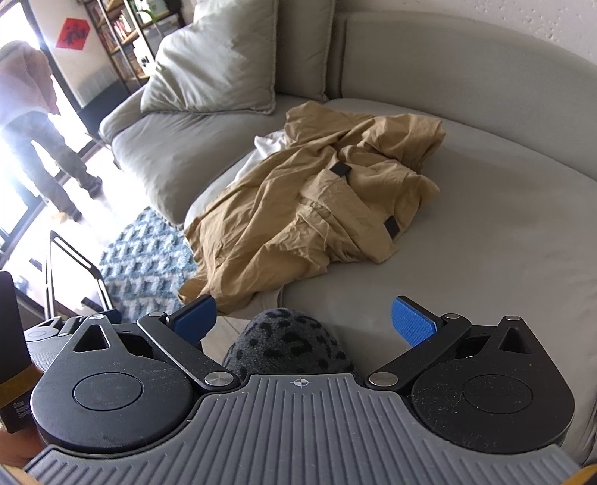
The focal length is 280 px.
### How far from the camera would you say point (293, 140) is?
511 millimetres

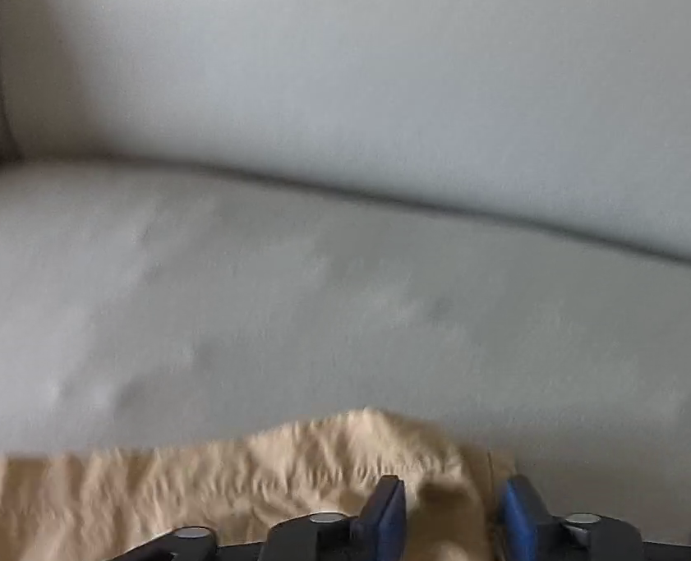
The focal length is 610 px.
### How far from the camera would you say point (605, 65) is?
186 millimetres

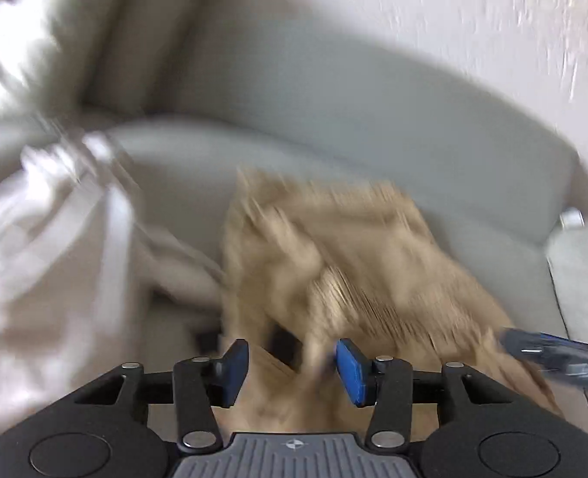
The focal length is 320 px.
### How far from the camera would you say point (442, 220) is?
479 millimetres

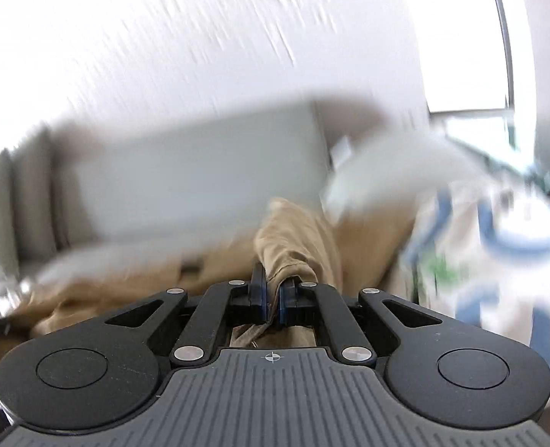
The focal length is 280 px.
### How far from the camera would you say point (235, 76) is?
733 millimetres

